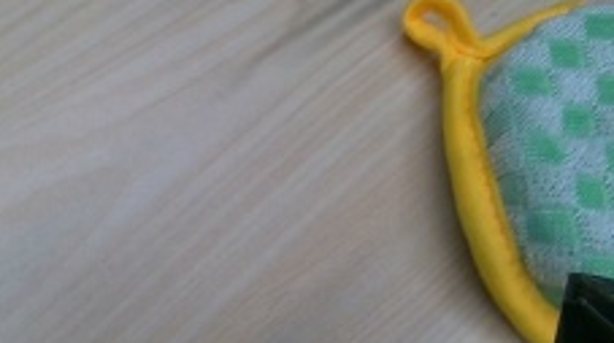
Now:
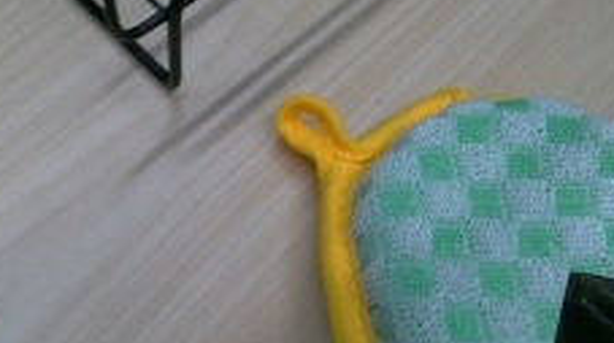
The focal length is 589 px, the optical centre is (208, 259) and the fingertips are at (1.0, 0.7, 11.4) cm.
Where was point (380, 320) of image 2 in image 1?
[509, 186]
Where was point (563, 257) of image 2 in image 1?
out of view
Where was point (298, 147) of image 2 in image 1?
[423, 42]
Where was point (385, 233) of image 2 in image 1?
[518, 108]
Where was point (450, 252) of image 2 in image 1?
[578, 130]
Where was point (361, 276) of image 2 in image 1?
[489, 149]
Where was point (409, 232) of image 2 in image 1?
[541, 109]
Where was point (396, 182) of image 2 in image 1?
[528, 66]
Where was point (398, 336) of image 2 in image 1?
[530, 198]
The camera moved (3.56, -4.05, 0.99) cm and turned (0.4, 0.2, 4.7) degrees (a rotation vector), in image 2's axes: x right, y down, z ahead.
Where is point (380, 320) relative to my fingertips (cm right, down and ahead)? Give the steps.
Same point in image 1: (509, 186)
Lens distortion: small
With the camera's turn undone = (509, 186) rotated by (-0.4, -0.2, -4.7) degrees = (499, 166)
Disparity in y = 166 - 320 = -154 px
Pixels from centre = 166 - 259 = -93 px
Depth = (focal length × move down - pixels from centre × move ahead) / disparity = (589 × (-4.05) - (-93) × 0.99) / (-154) = (-2385.45 - (-92.07)) / (-154) = -2293.38 / (-154) = 14.9 cm
Right of the camera = (x - centre x) × depth / focal length = (380 - 208) × 14.9 / 589 = 4.4 cm
Down from the camera = (y - centre y) × depth / focal length = (320 - 259) × 14.9 / 589 = 1.5 cm
Offset = (right, down, depth) - fingertips = (4.4, 1.5, 14.9) - (1.0, 0.7, 11.4) = (3.4, 0.8, 3.5) cm
Between the fingers? no
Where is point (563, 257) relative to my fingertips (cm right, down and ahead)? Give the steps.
Same point in image 1: out of view, so can't triangulate
Depth by eye ≈ 15.1 cm
Right of the camera = (x - centre x) × depth / focal length = (563 - 208) × 15.1 / 589 = 9.1 cm
Down from the camera = (y - centre y) × depth / focal length = (257 - 259) × 15.1 / 589 = -0.1 cm
Offset = (right, down, depth) - fingertips = (9.1, -0.1, 15.1) - (1.0, 0.7, 11.4) = (8.1, -0.8, 3.7) cm
Between the fingers? no
